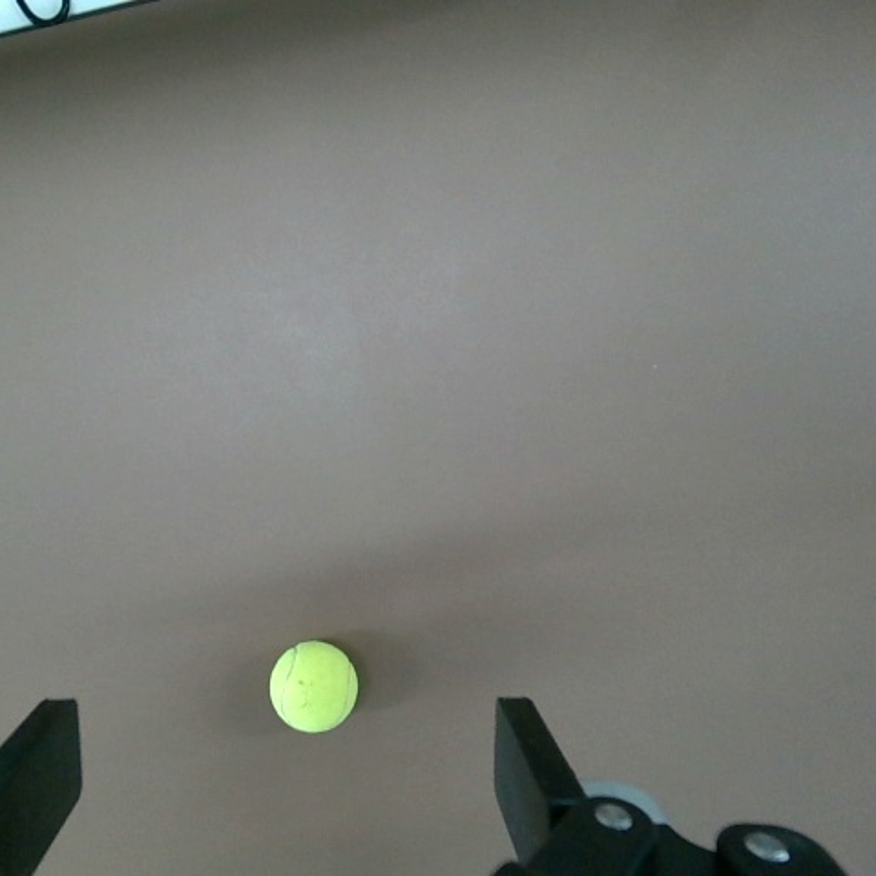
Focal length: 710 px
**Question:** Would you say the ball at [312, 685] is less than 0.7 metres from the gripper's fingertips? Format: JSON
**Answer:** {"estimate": true}

